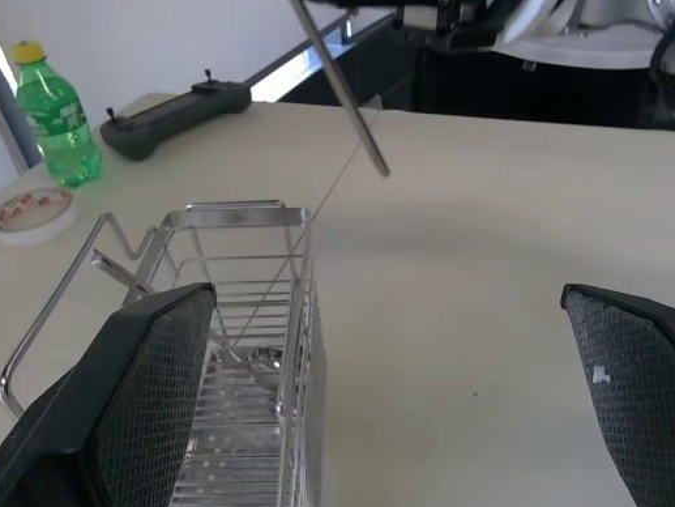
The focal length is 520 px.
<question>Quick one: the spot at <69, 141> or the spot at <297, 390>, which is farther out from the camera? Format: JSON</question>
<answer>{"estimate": "spot at <69, 141>"}</answer>
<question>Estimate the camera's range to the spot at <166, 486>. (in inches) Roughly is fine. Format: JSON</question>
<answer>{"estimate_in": 3}</answer>
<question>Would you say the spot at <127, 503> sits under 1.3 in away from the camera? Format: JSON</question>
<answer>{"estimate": false}</answer>
